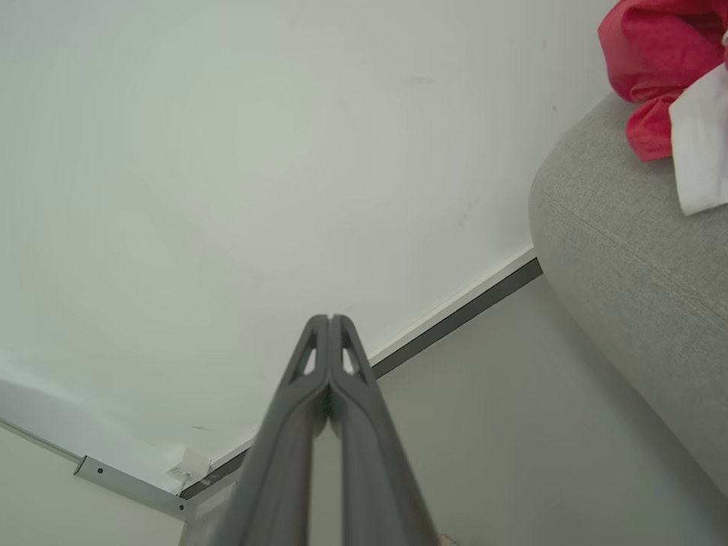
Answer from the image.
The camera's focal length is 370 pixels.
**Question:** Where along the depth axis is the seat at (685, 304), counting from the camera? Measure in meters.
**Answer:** Approx. 0.218 m

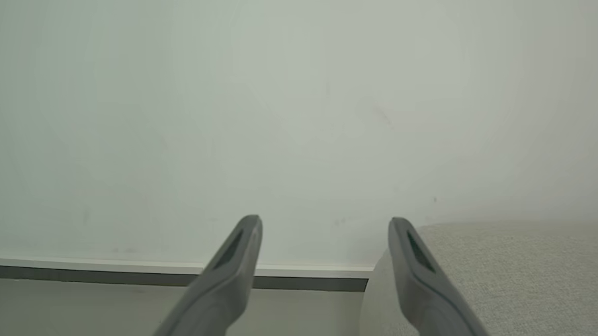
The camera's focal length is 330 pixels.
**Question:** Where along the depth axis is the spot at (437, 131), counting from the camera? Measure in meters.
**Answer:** Approx. 0.576 m

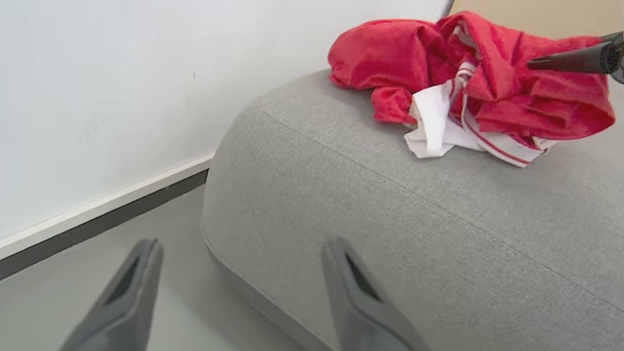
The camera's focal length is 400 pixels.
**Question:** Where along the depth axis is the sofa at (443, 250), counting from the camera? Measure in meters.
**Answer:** Approx. 0.378 m

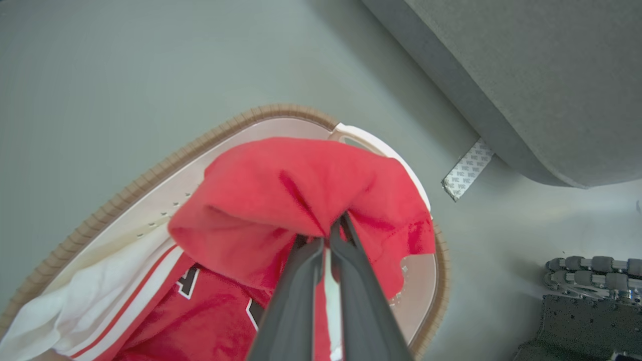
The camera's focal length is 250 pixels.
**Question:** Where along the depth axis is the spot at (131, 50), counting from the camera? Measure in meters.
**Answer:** Approx. 0.320 m

